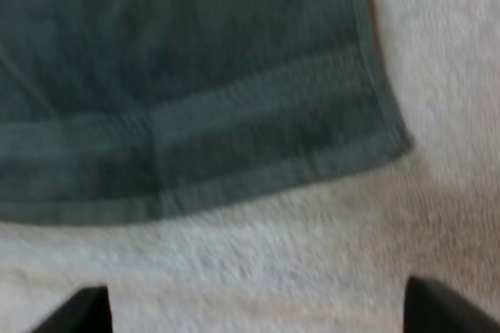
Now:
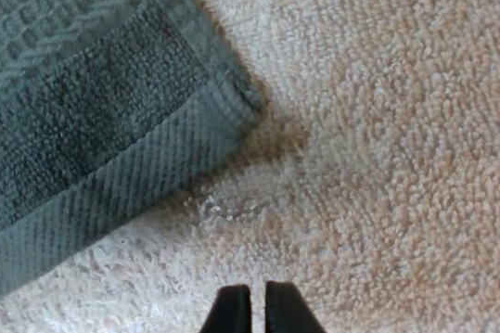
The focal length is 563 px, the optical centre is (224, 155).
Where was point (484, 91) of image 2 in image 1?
out of view
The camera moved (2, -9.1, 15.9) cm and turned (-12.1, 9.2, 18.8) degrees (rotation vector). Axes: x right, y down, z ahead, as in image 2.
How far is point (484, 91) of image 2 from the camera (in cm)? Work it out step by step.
Same point in image 1: out of view, so can't triangulate
Estimated depth ~ 15.3 cm
